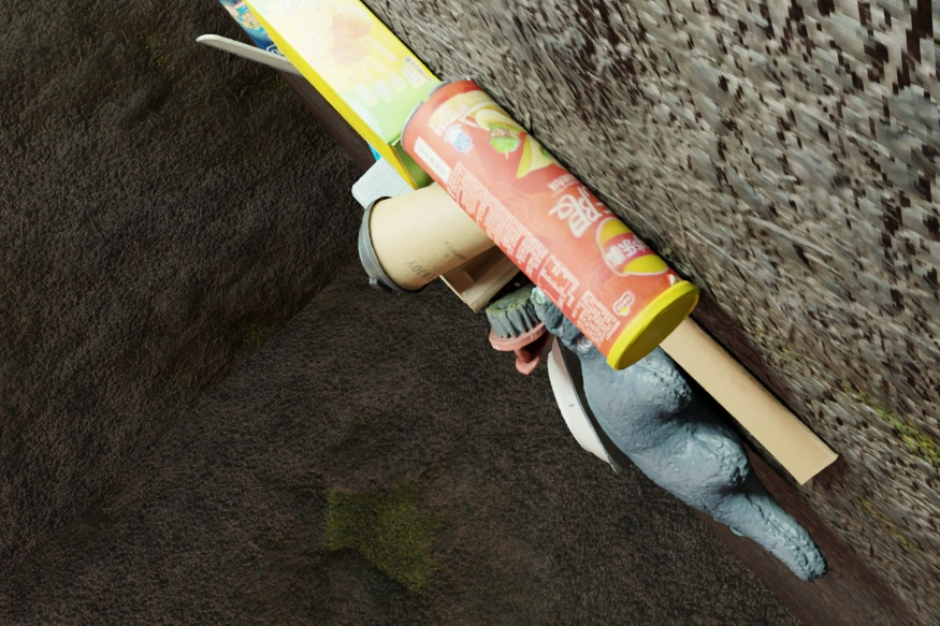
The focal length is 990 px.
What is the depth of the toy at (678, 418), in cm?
90.4
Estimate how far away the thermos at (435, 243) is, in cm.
86.5
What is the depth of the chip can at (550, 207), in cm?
63.9
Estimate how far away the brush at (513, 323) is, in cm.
94.3
